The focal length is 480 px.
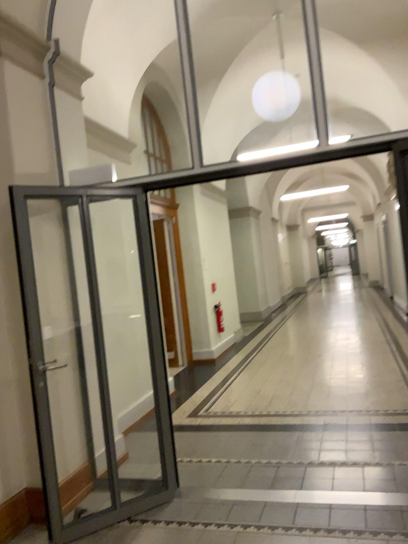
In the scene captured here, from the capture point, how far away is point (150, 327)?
3259mm

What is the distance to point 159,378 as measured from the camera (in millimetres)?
3248

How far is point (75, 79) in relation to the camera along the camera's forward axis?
383 centimetres

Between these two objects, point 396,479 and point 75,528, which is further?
point 396,479

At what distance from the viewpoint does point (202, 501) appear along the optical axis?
308 centimetres

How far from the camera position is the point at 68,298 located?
341 cm

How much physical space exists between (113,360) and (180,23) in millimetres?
2969

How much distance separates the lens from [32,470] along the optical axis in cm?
312

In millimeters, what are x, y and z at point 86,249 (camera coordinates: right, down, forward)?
(-746, -144, 3020)

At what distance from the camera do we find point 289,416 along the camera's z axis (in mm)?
4530

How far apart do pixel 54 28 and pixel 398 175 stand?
2672 millimetres

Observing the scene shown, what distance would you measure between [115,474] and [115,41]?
4.14m

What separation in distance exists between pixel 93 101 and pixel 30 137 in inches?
62.1

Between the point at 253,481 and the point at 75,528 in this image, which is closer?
the point at 75,528

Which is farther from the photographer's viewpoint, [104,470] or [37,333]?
[104,470]

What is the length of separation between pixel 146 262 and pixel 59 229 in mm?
683

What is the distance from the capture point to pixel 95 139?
4.68m

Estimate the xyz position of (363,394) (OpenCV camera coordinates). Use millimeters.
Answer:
(1622, 1247, 4865)

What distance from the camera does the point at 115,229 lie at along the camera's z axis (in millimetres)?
4035

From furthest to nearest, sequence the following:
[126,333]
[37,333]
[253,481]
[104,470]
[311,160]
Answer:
1. [126,333]
2. [104,470]
3. [253,481]
4. [311,160]
5. [37,333]

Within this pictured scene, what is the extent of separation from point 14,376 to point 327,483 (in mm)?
2157

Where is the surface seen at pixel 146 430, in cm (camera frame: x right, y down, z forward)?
(-55, 152, 459)

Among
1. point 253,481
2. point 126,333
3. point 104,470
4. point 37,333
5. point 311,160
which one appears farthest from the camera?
point 126,333
